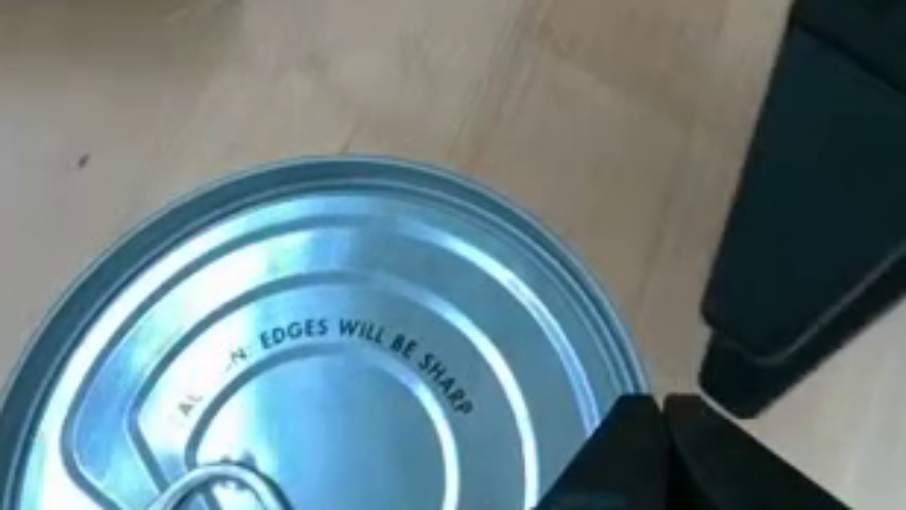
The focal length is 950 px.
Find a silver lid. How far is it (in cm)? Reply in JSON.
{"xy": [323, 373], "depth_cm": 14.7}
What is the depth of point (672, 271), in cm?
20.2
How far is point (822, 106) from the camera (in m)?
0.110
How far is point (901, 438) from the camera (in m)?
0.215
